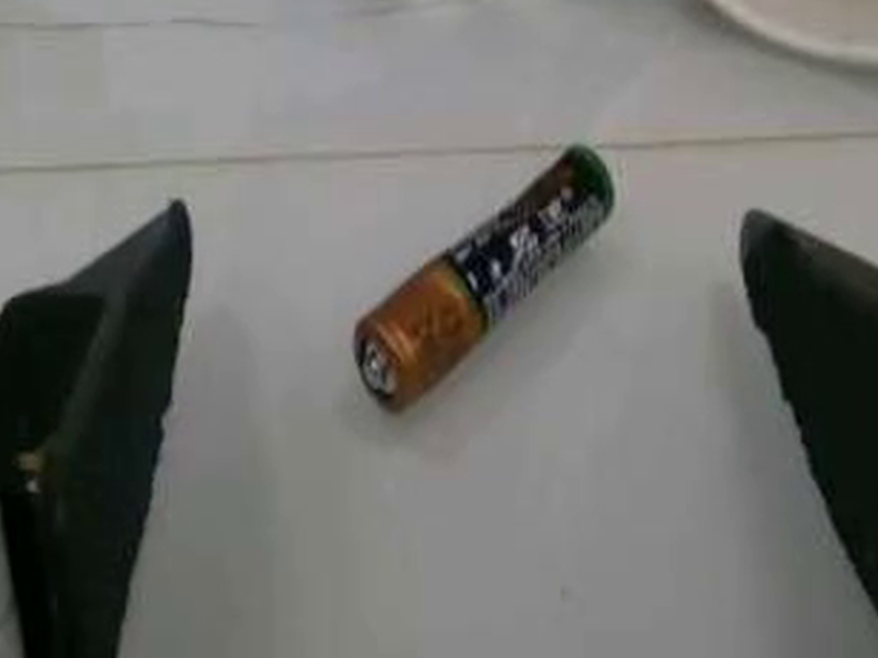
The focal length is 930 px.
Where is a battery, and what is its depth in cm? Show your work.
Pixel: (484, 278)
Edge pixels: (364, 382), (607, 169)
Span in pixels = √((607 - 364)² + (382 - 169)²) = 323 px
Actual span ≈ 4.6 cm
Depth = focal length × actual span / span in pixels = 930 × 4.6 / 323 = 13.2 cm
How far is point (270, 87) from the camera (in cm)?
17.8
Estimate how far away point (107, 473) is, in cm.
10.3
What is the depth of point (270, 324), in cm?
13.5
